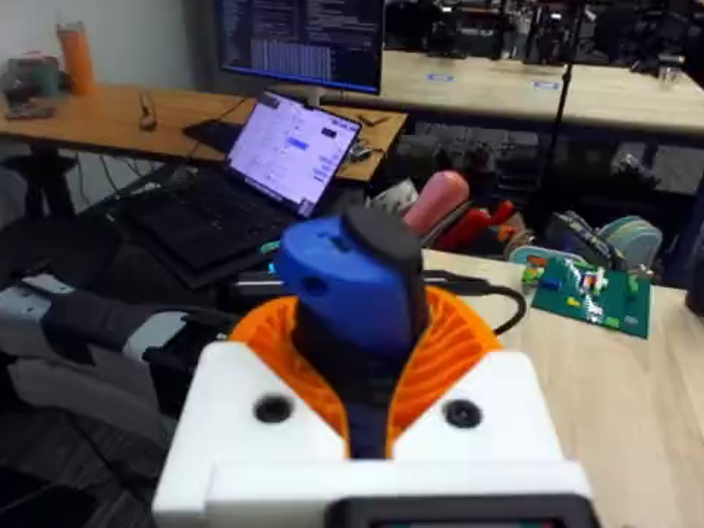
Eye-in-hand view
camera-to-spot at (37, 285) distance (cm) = 47
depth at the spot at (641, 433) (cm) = 59
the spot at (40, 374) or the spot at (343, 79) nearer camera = spot at (40, 374)
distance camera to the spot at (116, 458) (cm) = 149
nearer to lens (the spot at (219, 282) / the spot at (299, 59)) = spot at (219, 282)
